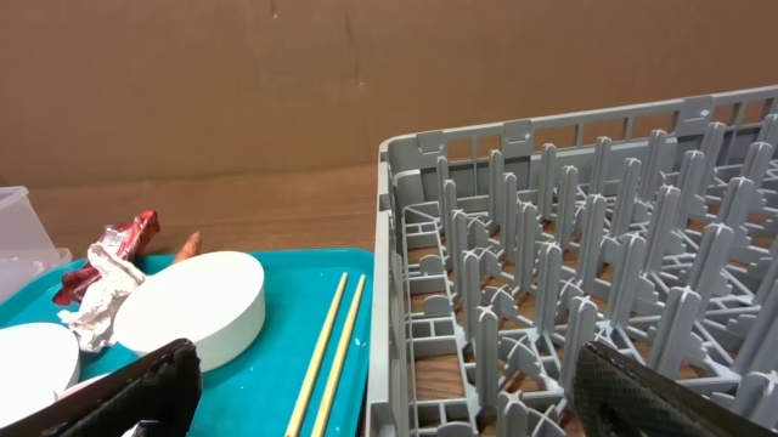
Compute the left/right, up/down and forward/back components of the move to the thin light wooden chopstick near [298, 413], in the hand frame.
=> 60 millimetres to the left, then 162 millimetres down, then 115 millimetres forward
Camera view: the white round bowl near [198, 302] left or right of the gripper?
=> left
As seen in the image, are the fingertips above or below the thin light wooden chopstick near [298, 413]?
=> above
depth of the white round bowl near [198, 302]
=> ~341 millimetres
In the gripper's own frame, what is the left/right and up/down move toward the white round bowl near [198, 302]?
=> 163 millimetres to the left, then 138 millimetres down
